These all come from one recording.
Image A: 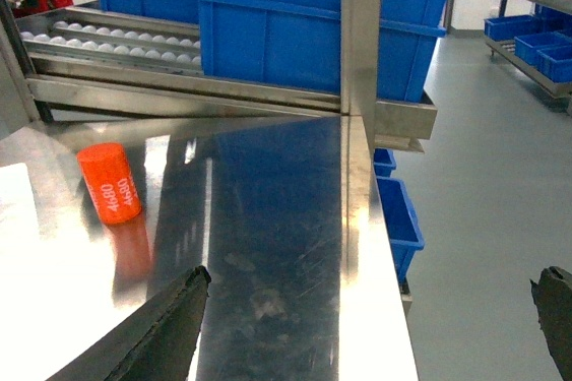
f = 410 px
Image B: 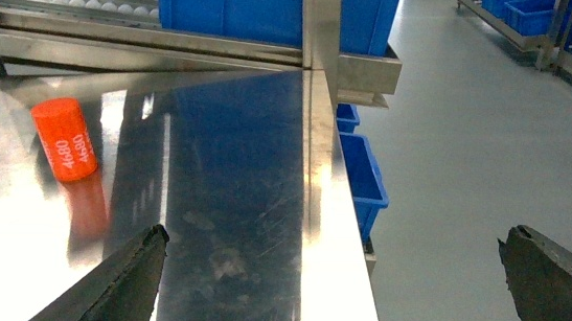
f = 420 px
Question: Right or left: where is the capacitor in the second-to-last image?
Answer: left

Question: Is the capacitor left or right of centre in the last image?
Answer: left

